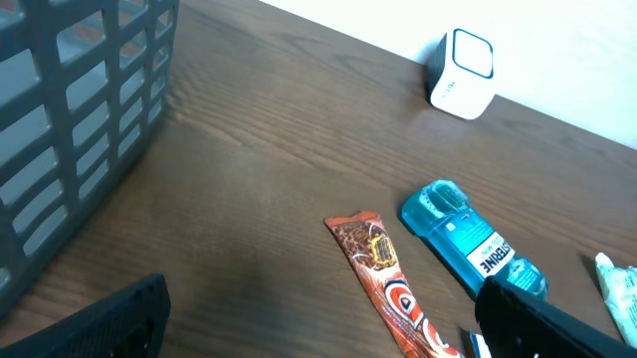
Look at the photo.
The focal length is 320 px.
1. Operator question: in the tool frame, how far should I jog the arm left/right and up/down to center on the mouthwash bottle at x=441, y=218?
Right: 10.9 cm, down: 8.6 cm.
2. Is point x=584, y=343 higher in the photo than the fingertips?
No.
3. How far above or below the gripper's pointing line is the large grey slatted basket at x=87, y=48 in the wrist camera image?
Up: 6.3 cm.
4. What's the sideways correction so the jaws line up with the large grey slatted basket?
Left: 9.4 cm.
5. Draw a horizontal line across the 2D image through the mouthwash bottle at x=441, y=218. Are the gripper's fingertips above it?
No.
